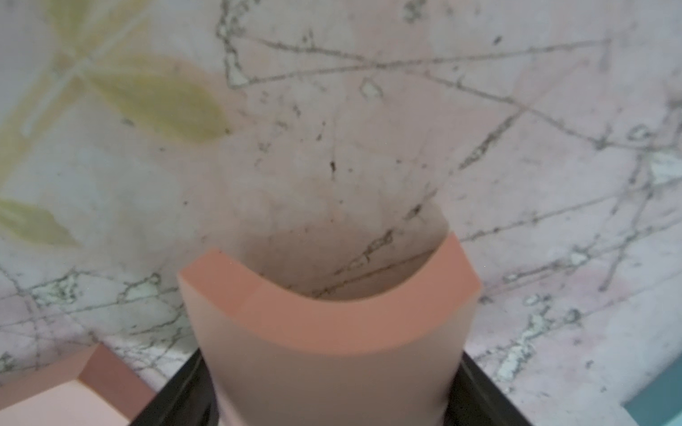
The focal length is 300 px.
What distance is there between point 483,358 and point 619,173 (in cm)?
6.7

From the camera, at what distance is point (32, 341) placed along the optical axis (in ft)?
0.305

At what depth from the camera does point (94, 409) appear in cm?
9.2

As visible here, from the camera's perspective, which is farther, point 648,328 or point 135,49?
point 648,328

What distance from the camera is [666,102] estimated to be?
0.233ft

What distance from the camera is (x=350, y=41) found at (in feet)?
0.197

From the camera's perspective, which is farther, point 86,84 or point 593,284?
point 593,284

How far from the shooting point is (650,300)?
0.101 m

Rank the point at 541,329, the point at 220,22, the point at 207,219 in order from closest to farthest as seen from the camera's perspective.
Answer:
the point at 220,22, the point at 207,219, the point at 541,329

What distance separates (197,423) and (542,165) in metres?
0.110

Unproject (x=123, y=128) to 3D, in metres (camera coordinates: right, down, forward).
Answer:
(-0.049, -0.018, 0.065)

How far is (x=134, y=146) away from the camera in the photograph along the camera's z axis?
67 mm

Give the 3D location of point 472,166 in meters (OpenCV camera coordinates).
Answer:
(0.032, -0.011, 0.075)

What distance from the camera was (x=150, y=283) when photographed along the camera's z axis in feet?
0.281

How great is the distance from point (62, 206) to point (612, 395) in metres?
0.189

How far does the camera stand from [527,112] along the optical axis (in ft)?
0.229

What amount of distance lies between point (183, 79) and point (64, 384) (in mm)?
89

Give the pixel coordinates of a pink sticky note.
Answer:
[329, 320]
